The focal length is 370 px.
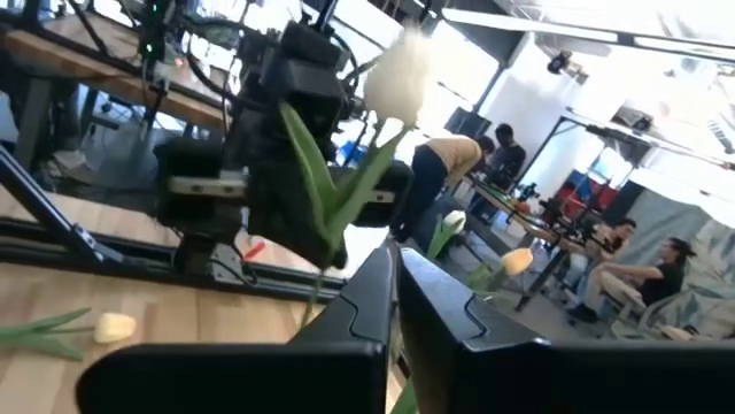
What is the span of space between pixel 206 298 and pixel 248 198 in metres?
0.41

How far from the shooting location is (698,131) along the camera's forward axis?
4193 mm

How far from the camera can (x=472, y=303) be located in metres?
0.07

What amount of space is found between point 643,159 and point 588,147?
2.864ft

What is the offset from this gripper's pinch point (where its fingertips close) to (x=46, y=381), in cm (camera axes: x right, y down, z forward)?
(-33.7, 16.4, 26.8)

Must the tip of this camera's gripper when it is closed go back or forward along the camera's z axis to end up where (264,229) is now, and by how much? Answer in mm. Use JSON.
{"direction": "forward", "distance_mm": 146}

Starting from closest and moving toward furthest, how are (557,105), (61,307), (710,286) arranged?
(61,307) → (710,286) → (557,105)

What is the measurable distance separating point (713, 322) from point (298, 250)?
502.4cm

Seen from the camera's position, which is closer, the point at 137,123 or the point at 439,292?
the point at 439,292

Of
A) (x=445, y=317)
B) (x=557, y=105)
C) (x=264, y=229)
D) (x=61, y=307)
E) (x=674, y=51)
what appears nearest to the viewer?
(x=445, y=317)

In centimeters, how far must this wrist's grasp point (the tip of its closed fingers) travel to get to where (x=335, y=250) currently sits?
11.3

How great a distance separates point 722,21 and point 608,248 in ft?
6.77

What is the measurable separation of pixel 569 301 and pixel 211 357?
473.3cm

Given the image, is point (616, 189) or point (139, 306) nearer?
point (139, 306)

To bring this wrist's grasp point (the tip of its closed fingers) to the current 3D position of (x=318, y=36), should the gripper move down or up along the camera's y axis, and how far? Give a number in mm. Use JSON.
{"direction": "up", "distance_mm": 153}

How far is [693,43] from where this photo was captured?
2400 mm

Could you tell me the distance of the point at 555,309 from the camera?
399.8cm

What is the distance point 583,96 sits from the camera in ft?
15.38

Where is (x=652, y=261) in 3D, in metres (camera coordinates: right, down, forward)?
(3.051, 0.622, 3.901)

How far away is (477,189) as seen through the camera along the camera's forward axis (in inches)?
141.45

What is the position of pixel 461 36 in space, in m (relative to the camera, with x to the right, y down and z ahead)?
(1.245, -2.164, 4.813)

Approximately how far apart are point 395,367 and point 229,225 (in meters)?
0.38

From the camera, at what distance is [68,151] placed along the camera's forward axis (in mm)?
1838

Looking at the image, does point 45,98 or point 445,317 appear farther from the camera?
point 45,98

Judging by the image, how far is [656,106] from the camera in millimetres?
4450

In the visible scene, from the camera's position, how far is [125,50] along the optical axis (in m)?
1.42

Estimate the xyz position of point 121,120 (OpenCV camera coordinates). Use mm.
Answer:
(-1712, -579, 2584)
